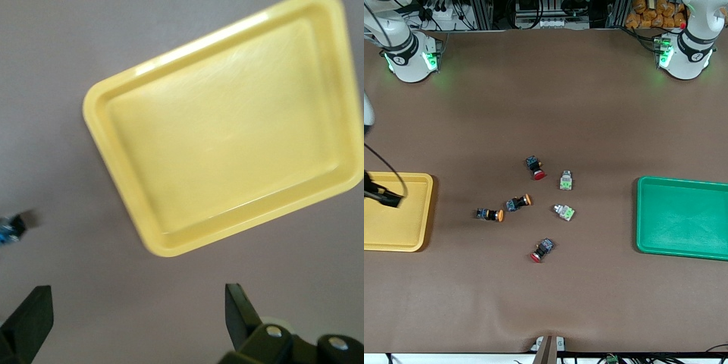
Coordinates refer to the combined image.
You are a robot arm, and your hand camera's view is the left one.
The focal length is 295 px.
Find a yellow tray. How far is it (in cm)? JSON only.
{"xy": [233, 137], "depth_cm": 41.2}
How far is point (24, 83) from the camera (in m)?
0.381
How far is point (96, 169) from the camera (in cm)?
42.0
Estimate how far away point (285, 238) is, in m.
0.464
